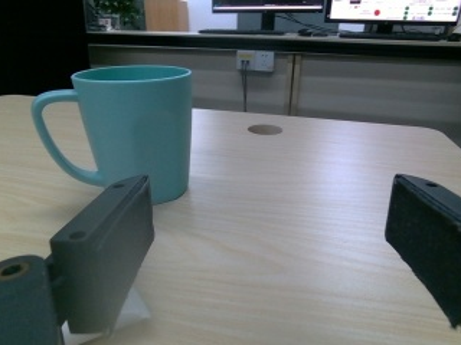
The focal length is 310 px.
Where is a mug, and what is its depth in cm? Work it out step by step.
Pixel: (134, 98)
Edge pixels: (39, 134), (190, 134)
Size in the image = 190 − 39 = 151 px
Real size ≈ 10.9 cm
Depth = focal length × real size / size in the image = 310 × 10.9 / 151 = 22.4 cm
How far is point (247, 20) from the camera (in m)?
2.114
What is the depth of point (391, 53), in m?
1.121
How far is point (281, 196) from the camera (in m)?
0.273
